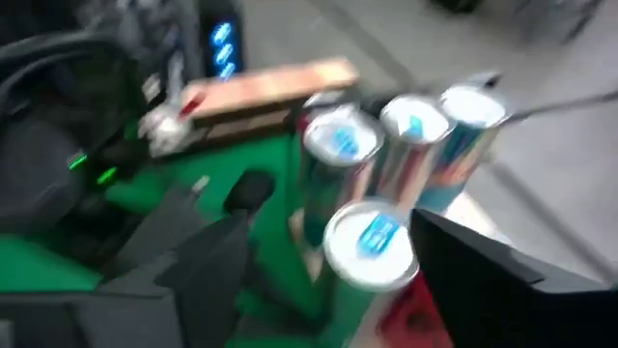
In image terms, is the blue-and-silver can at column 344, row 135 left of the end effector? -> No
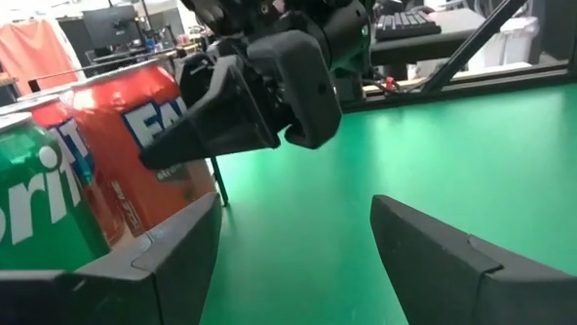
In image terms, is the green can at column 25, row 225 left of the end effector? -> Yes
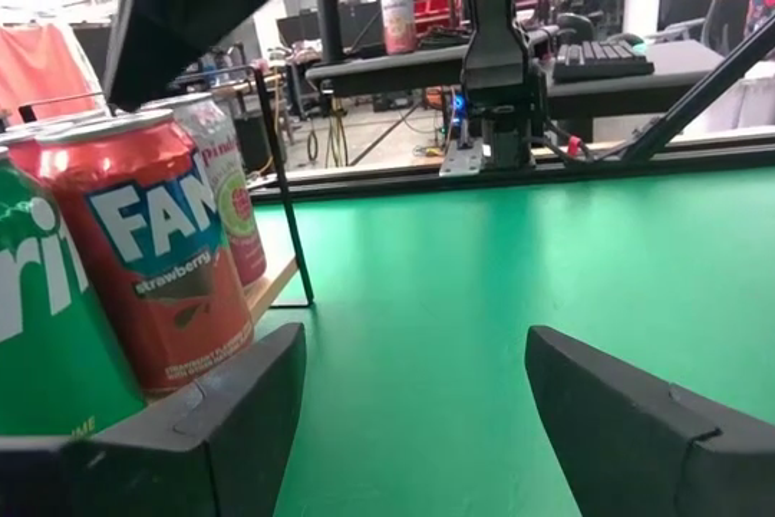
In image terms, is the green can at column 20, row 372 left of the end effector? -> Yes
